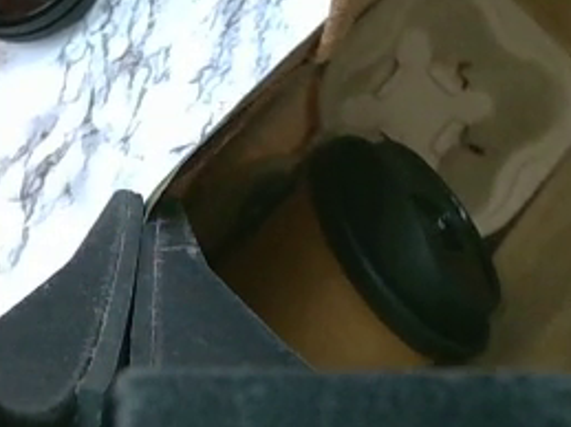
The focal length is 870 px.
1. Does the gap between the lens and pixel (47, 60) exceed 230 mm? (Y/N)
Y
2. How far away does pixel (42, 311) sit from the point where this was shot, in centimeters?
9.1 cm
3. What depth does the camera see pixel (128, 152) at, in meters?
0.459 m
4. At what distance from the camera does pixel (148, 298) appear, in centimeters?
9.6 cm
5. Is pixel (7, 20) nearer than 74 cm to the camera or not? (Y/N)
Y
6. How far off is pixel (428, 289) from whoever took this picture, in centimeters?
18.9 cm
